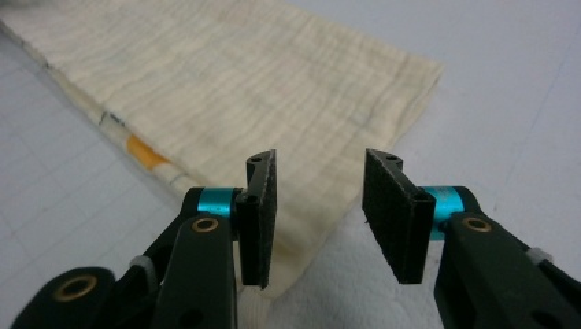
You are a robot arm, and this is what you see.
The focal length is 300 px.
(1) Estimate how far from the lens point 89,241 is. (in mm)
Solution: Estimated at 123 millimetres.
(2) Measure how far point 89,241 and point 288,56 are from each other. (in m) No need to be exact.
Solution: It's about 0.15 metres.
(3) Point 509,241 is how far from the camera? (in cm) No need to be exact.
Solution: 6 centimetres.
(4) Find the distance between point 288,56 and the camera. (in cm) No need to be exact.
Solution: 19 centimetres or so.
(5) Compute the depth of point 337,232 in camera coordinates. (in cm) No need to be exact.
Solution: It's 12 centimetres away.
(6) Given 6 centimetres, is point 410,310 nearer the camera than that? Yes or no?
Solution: No
